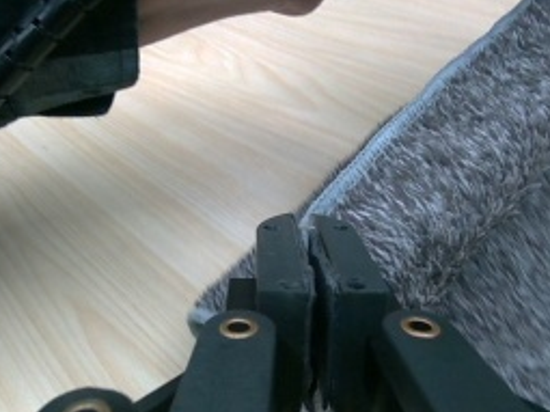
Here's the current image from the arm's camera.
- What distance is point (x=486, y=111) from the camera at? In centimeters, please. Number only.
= 17.9
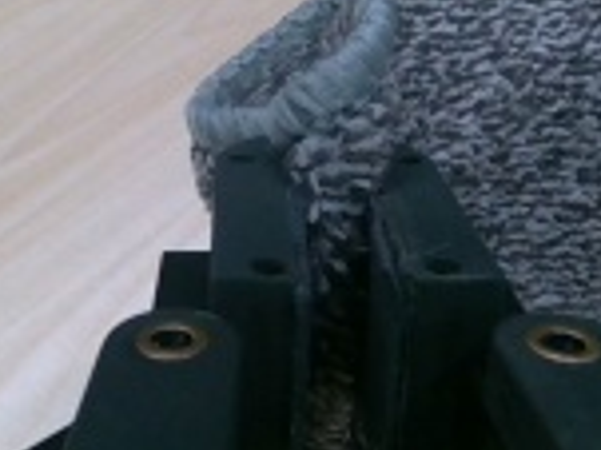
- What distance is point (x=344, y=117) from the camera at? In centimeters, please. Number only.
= 9.4
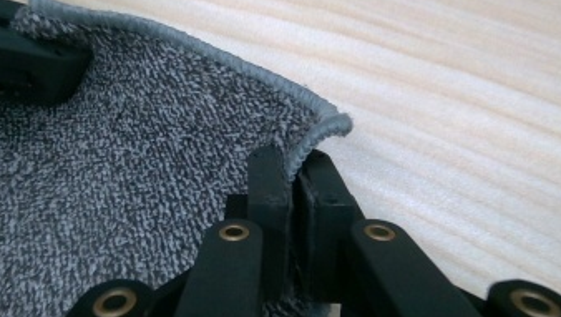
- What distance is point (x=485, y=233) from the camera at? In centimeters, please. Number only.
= 11.3
